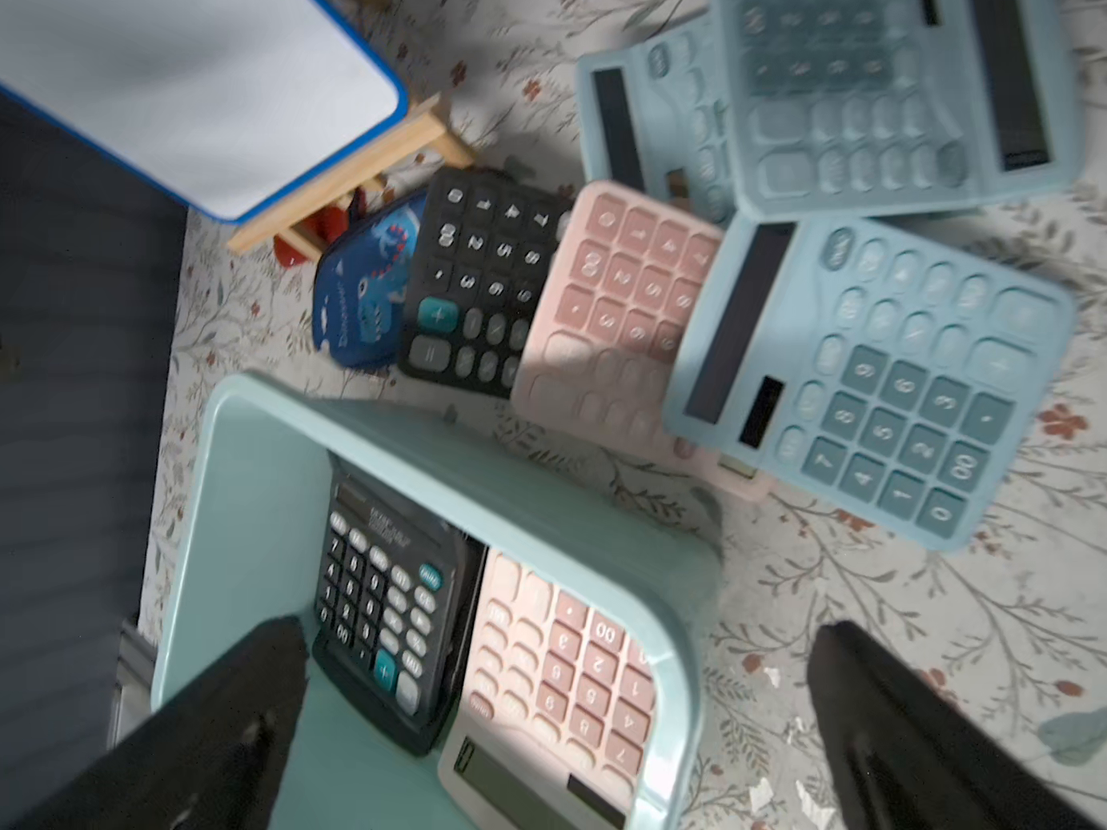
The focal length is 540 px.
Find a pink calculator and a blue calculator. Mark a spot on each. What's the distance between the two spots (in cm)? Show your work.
Pink calculator: pixel (636, 249), depth ≈ 26.5 cm
Blue calculator: pixel (871, 356), depth ≈ 24.7 cm
Difference across the image ≈ 11.6 cm
Depth difference = 26.5 − 24.7 = 1.8 cm
Distance = √(difference across the image² + depth difference²) = √(11.6² + 1.8²) = 11.7 cm
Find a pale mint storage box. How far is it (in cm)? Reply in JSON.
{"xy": [242, 579], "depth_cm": 33.6}
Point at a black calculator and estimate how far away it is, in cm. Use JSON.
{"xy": [487, 242], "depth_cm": 31.4}
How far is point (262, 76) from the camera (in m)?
0.306
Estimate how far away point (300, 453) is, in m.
0.341
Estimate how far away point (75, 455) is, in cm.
56.9
